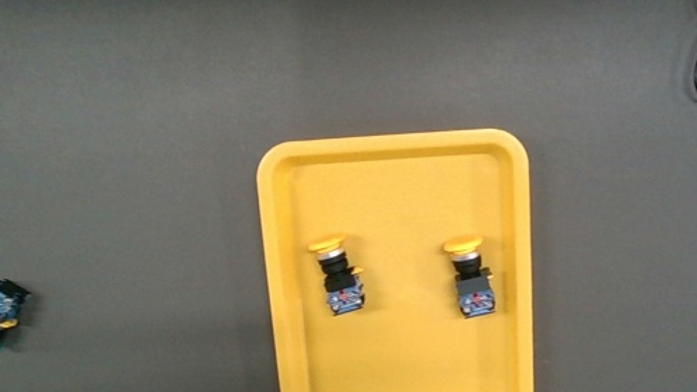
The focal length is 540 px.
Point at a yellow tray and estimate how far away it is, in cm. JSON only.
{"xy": [395, 375], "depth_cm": 59.6}
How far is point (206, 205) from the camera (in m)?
0.577
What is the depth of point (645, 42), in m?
0.519
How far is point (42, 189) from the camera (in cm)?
58.6
